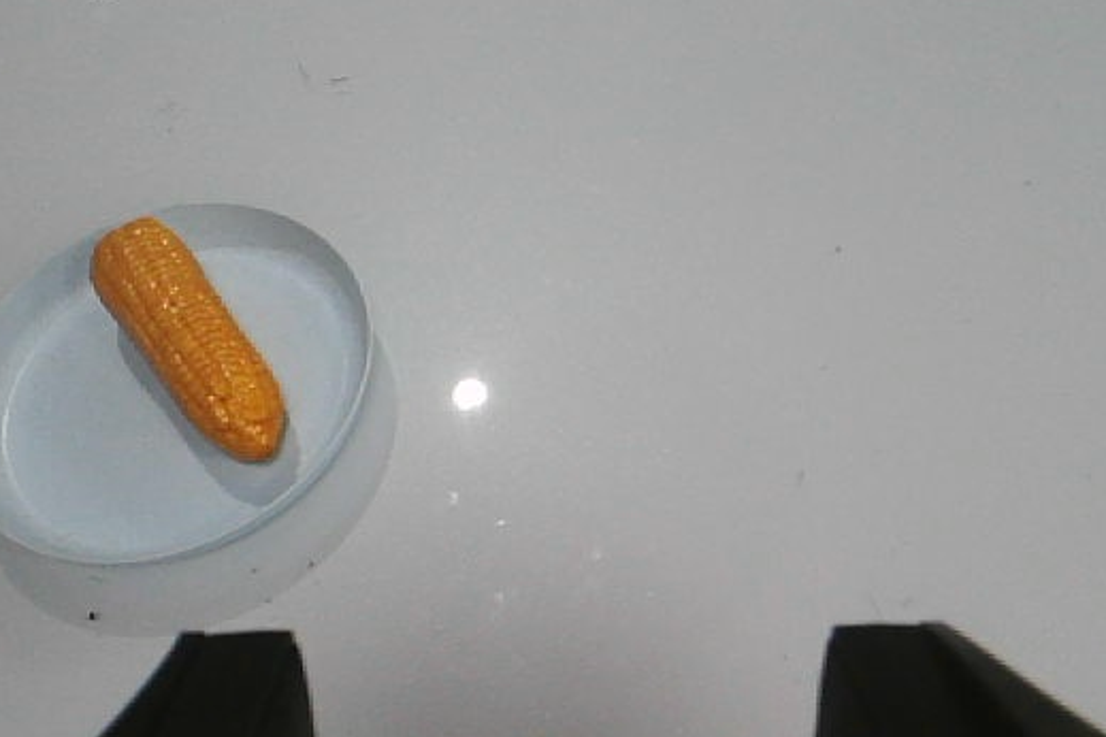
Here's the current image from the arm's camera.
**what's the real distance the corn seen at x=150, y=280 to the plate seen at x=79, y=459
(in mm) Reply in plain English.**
The distance separating the corn seen at x=150, y=280 and the plate seen at x=79, y=459 is roughly 84 mm.

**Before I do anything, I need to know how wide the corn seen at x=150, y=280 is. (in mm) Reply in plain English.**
For the corn seen at x=150, y=280, the width is 39 mm.

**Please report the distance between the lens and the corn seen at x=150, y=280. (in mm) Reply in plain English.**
From the lens, the corn seen at x=150, y=280 is about 450 mm away.

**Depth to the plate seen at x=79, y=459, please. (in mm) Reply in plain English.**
Seen from the camera, the plate seen at x=79, y=459 lies at a depth of 459 mm.

